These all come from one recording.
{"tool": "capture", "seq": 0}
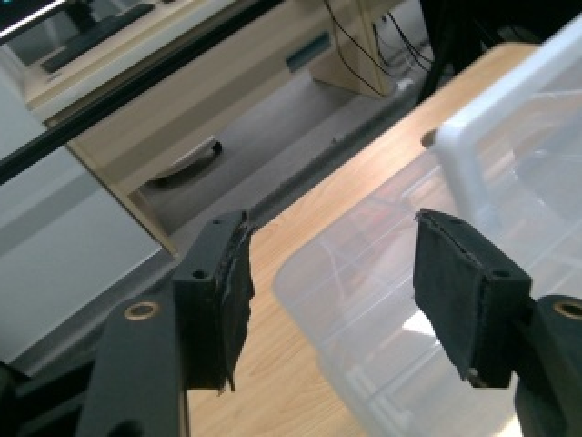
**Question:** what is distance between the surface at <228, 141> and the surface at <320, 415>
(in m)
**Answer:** 1.88

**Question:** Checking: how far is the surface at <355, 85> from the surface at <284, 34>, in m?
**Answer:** 0.53

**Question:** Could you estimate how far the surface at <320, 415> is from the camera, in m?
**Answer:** 0.36

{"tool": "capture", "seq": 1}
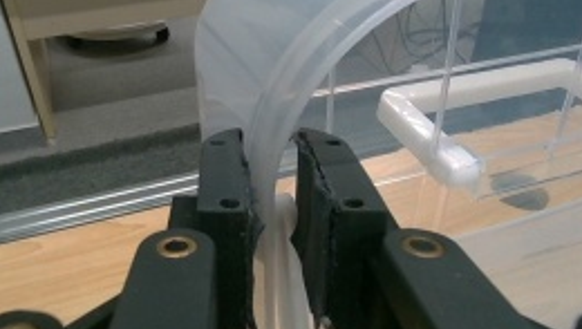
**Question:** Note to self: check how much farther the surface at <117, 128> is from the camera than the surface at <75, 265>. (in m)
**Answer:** 1.08

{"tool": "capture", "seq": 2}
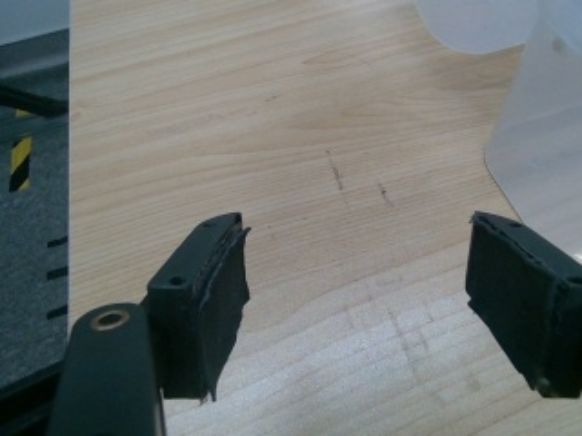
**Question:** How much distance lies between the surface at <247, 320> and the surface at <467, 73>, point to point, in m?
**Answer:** 0.21

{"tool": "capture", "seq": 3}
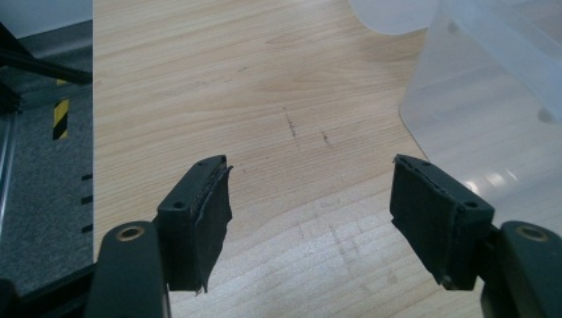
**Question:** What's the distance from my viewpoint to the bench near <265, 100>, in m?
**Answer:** 0.24

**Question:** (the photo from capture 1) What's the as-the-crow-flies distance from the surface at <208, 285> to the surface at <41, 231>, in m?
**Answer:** 1.22

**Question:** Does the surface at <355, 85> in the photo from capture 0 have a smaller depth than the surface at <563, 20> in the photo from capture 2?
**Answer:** no

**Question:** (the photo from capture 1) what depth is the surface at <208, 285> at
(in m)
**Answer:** 0.06

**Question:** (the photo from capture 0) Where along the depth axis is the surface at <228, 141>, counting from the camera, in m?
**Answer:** 2.11

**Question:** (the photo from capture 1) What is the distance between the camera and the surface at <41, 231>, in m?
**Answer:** 1.12

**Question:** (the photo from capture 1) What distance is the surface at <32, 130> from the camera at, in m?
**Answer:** 1.31

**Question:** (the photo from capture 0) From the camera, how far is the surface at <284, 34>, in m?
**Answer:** 1.49

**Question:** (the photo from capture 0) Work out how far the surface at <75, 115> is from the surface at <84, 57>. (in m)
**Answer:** 0.48

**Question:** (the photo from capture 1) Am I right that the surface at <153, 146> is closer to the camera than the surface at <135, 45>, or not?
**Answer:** yes

